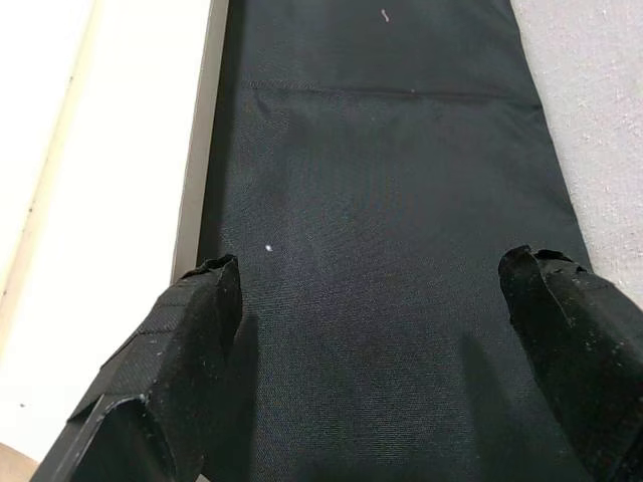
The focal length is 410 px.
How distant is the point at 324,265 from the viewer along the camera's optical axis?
16.4cm

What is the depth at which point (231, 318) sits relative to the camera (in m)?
0.10

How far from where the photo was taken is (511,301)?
3.73 inches

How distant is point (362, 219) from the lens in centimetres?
17.5

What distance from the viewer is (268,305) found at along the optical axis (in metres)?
0.15

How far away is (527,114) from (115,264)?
0.681 ft

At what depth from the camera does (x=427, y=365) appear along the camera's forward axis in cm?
15.0

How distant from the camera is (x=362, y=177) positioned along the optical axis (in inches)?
7.26

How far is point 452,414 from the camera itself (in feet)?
0.47

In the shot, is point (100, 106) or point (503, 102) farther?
point (503, 102)

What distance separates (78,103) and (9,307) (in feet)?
0.25

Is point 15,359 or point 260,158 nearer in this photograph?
point 15,359

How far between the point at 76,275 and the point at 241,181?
7.4cm

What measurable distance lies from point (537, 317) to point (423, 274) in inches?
3.37

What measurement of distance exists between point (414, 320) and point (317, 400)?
0.05 metres

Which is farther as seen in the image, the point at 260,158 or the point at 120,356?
the point at 260,158

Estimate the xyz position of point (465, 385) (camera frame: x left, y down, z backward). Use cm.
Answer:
(-5.3, 5.5, -14.9)

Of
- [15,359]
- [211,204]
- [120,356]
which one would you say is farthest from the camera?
[211,204]

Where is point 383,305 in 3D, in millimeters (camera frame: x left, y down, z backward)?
(-24, 27, -160)

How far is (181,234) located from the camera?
0.446 ft

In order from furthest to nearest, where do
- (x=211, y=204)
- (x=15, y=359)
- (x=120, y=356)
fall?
(x=211, y=204) > (x=15, y=359) > (x=120, y=356)

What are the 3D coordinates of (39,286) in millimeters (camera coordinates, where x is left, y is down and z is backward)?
(86, 15, -121)

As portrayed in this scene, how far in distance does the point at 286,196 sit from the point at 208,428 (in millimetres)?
114
